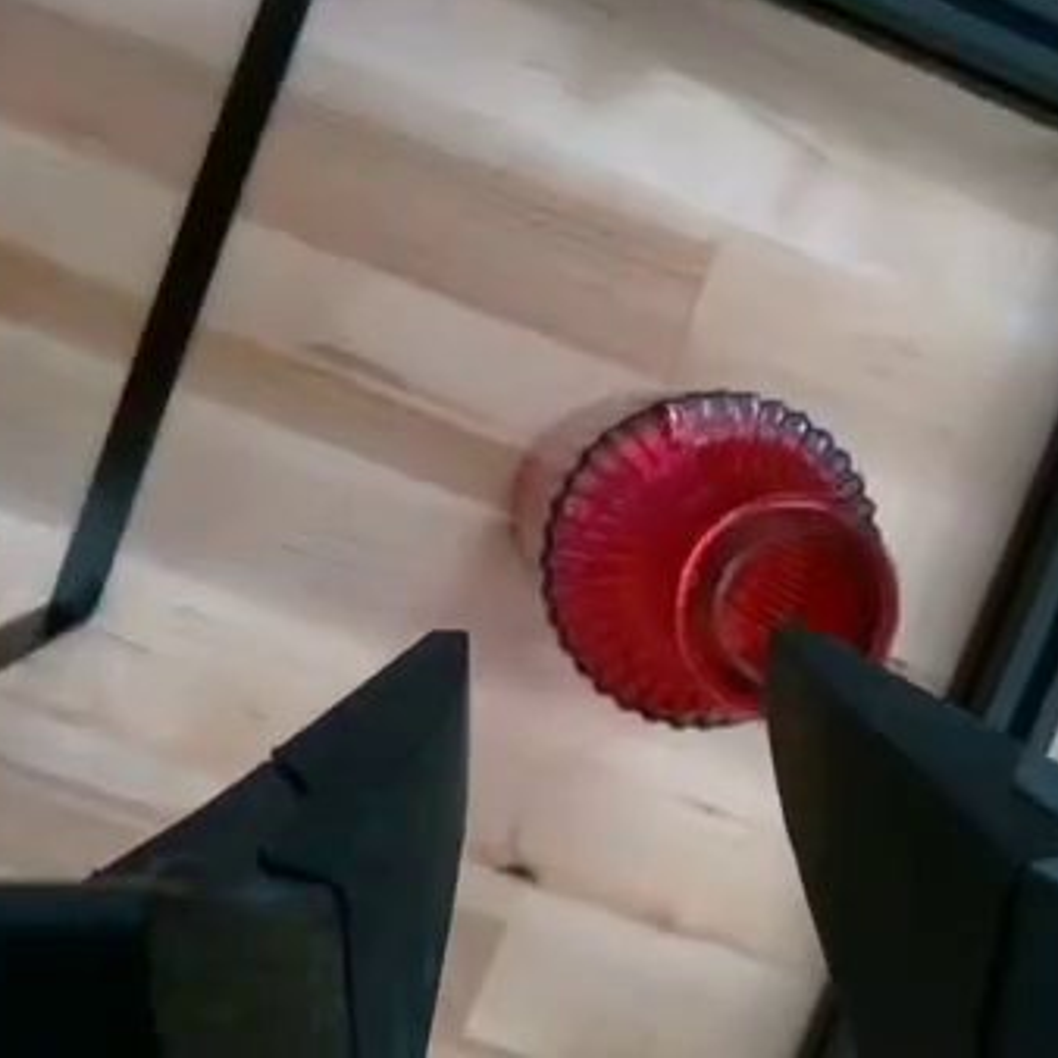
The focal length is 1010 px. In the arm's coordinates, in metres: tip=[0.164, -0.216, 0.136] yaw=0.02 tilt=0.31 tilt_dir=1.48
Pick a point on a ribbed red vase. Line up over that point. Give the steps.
Ribbed red vase: pixel (690, 505)
Spot straight below the gripper: (591, 610)
Offset right in the picture ≈ 0.013 m
Offset up in the picture ≈ 0.015 m
Picture right, in the arm's axes = (cos(yaw), sin(yaw)) = (cos(0.02), sin(0.02)) = (1.000, 0.020)
Picture up, in the arm's axes = (-sin(yaw), cos(yaw)) = (-0.020, 1.000)
Move = offset right × picture right + offset up × picture up = 0.013 × (1.000, 0.020) + 0.015 × (-0.020, 1.000) = (0.013, 0.015) m
Target = tip + move = (0.164, -0.216) + (0.013, 0.015) = (0.177, -0.201) m
Length of the move = √(0.013² + 0.015²) = 0.01985 m
Lined up already (within 0.02 m)? 0.01985 < 0.02, so yes
